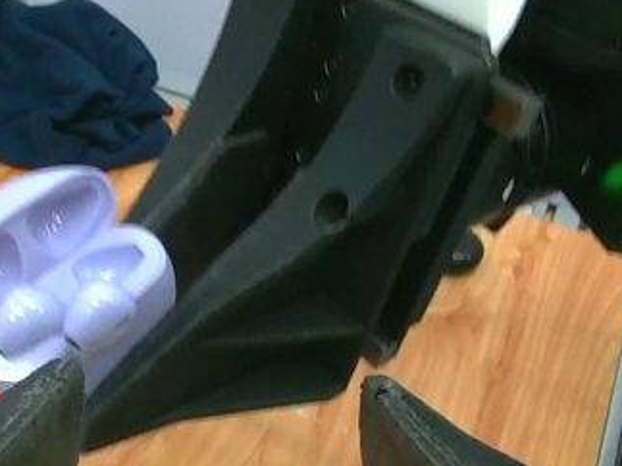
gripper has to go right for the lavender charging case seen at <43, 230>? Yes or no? no
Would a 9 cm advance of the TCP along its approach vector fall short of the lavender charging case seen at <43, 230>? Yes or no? no
